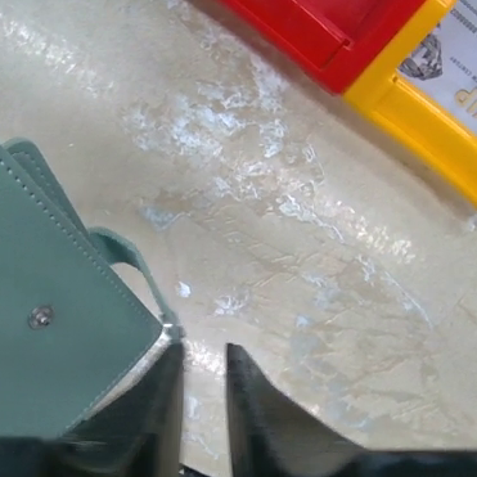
left or right of the jaws: the strap at (117,250)
Answer: left
Teleop check — nudging the hand 30 mm forward, would it still be short of the strap at (117,250)?
Answer: yep
